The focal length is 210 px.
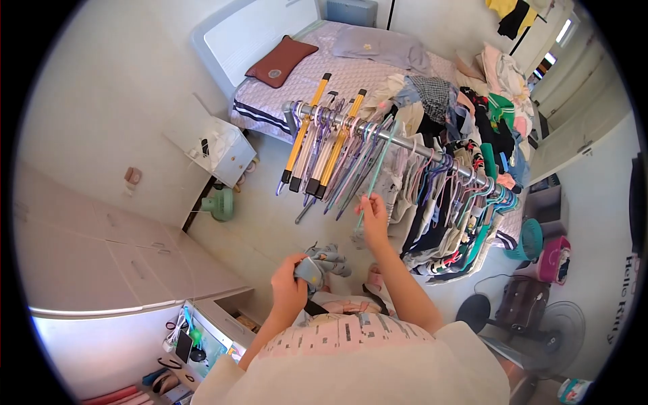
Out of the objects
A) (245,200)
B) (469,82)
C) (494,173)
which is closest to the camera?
(494,173)

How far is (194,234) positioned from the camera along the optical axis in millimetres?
1306

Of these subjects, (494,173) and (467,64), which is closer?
(494,173)

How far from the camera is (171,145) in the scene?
2.935ft

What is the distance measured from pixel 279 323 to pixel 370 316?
168 mm

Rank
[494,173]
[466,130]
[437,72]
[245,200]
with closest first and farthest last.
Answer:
1. [494,173]
2. [466,130]
3. [437,72]
4. [245,200]

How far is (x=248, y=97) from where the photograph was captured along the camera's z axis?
1.036 meters

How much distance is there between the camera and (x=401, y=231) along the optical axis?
590mm

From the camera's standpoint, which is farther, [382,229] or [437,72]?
[437,72]

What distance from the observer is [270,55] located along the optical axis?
1038mm

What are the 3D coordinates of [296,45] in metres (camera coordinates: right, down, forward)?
(-0.219, -1.064, 1.070)

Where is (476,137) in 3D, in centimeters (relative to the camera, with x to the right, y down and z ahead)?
(73.8, -33.7, 80.9)

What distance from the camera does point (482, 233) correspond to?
50.5cm

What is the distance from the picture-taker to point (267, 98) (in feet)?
3.373

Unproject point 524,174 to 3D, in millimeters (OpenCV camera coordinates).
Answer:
(1213, -190, 847)

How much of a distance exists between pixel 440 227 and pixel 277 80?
1.148 meters

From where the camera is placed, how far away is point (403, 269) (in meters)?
0.404

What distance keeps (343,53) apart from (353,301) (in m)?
1.342

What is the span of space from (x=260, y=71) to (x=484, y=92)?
1.377 metres

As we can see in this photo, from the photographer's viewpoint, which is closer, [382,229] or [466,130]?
[382,229]

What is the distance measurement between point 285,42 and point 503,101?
1.429 meters

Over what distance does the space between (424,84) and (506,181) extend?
2.192 ft

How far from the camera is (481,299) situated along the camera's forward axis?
1122mm
